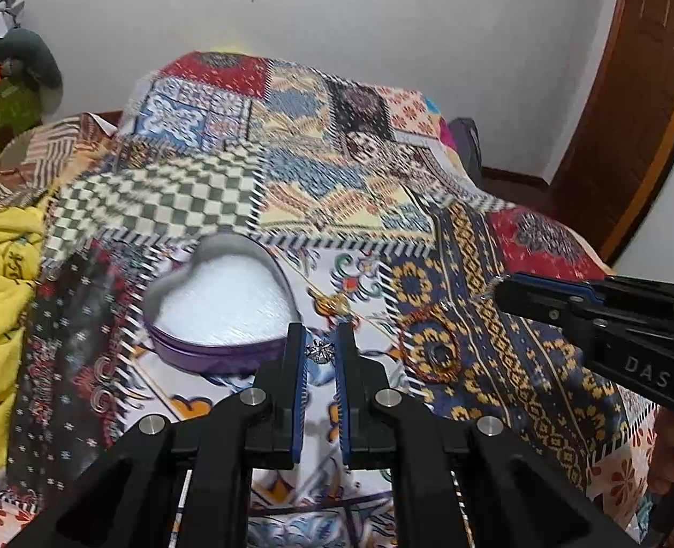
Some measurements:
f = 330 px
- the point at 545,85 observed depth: 1430 mm.
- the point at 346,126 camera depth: 636 mm.
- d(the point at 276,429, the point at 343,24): 1532 mm.
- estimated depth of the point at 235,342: 188 mm.
